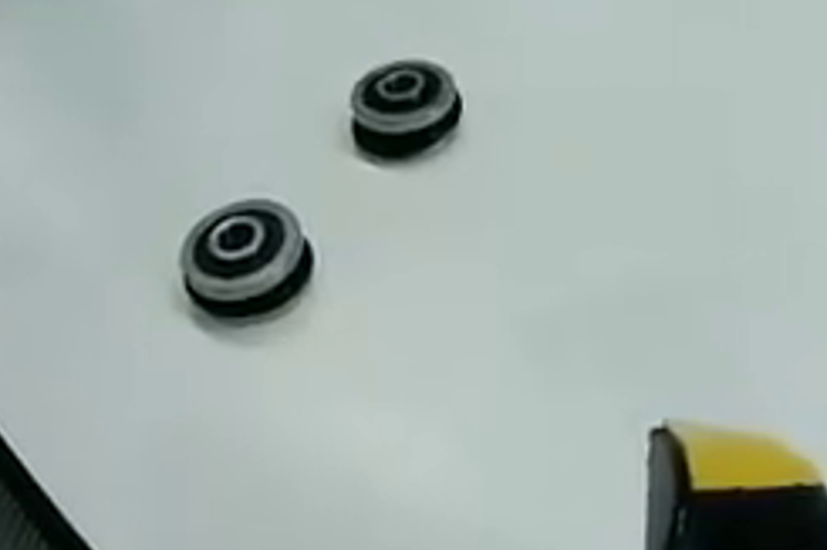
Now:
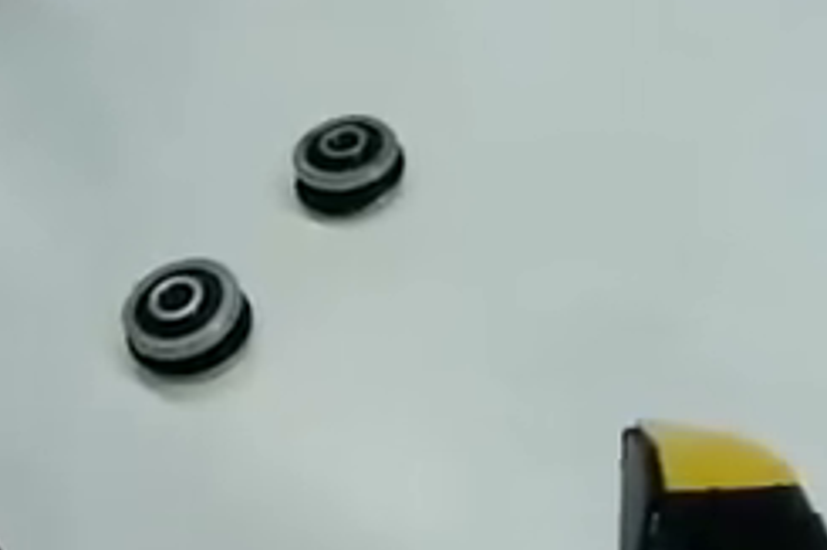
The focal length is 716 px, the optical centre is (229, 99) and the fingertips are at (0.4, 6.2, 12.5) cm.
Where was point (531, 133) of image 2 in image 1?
[584, 81]
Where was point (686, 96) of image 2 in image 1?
[735, 50]
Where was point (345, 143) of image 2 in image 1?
[403, 86]
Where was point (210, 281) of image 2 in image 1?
[271, 222]
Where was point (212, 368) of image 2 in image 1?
[271, 310]
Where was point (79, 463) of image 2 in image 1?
[134, 412]
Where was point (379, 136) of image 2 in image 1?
[437, 80]
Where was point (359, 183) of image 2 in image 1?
[417, 126]
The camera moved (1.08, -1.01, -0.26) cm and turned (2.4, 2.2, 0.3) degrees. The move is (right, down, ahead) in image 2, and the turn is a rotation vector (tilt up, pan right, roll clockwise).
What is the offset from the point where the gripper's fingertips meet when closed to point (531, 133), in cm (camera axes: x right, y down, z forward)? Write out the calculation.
Same point in image 1: (584, 81)
Lens distortion: too large to triangulate
Depth by eye ≈ 28.0 cm
Right of the camera ≈ 12.6 cm
Down from the camera ≈ 1.4 cm
Offset = (right, down, depth) − fingertips = (12.6, 1.4, 28.0) − (0.4, 6.2, 12.5) = (12.2, -4.8, 15.5) cm
Would closing now pinch that exact spot? no
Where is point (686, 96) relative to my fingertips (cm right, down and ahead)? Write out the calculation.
Same point in image 1: (735, 50)
Lens distortion: too large to triangulate
Depth by eye ≈ 26.5 cm
Right of the camera ≈ 19.8 cm
Down from the camera ≈ -0.2 cm
Offset = (right, down, depth) − fingertips = (19.8, -0.2, 26.5) − (0.4, 6.2, 12.5) = (19.4, -6.4, 14.0) cm
Would closing now pinch that exact spot? no
